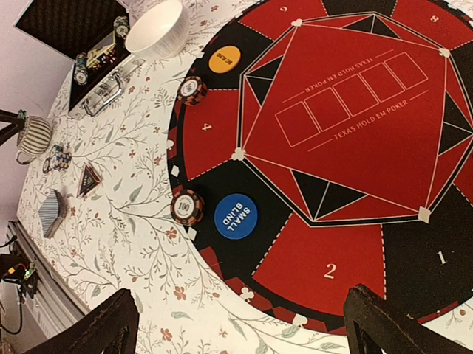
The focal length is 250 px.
Are my fingertips within 10 cm of the blue disc? (Y/N) N.
Are my fingertips within 20 cm of the white bowl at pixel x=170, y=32? (Y/N) N.
